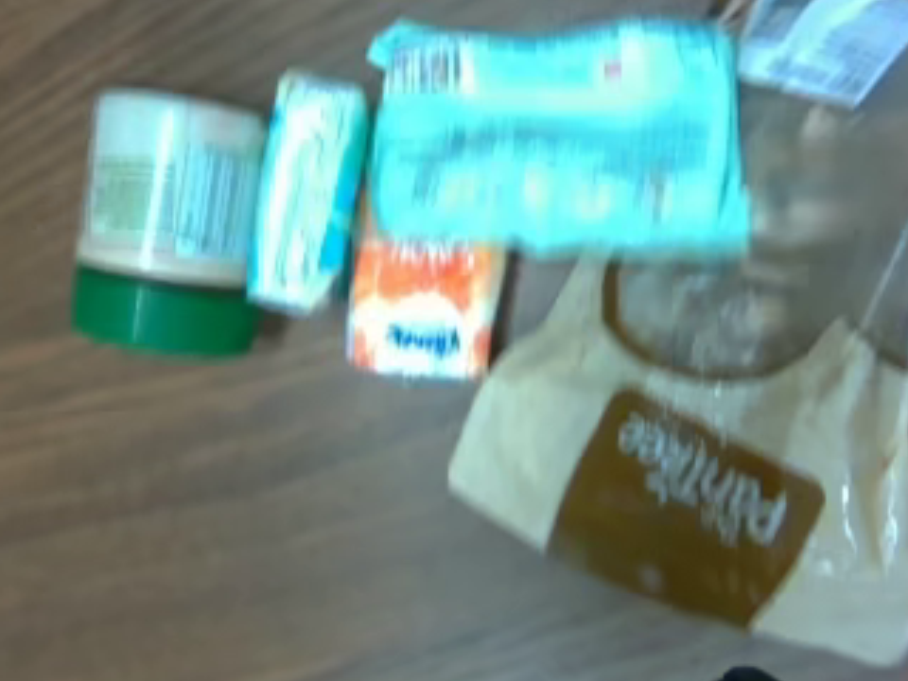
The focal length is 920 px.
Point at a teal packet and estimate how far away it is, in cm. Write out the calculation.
Pixel: (554, 137)
Edge pixels: (375, 137), (736, 137)
Apparent size = 736 - 375 = 361 px
Real size ≈ 10.9 cm
Distance = focal length * real size / apparent size = 920 * 10.9 / 361 = 27.8 cm
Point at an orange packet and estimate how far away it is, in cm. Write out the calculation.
Pixel: (427, 282)
Edge pixels: (353, 286), (496, 310)
Apparent size = sqrt((496 - 353)^2 + (310 - 286)^2) = 145 px
Real size ≈ 5.0 cm
Distance = focal length * real size / apparent size = 920 * 5.0 / 145 = 31.7 cm
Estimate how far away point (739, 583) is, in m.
0.28
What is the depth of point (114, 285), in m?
0.30
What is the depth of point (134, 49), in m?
0.36
